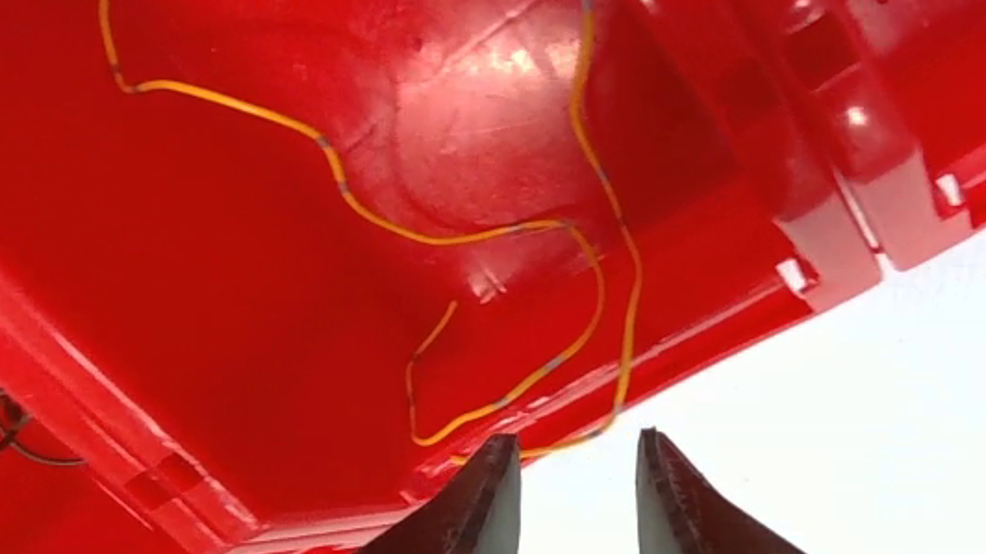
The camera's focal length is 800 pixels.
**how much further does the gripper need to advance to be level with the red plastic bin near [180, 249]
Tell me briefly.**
Something like 0.034 m.

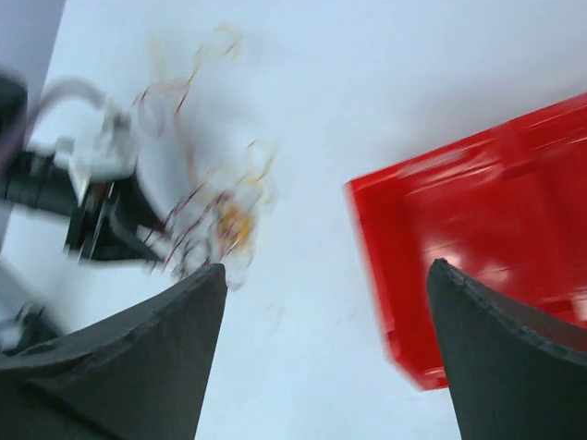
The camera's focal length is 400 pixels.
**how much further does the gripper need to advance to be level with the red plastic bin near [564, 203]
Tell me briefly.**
Something like 0.125 m.

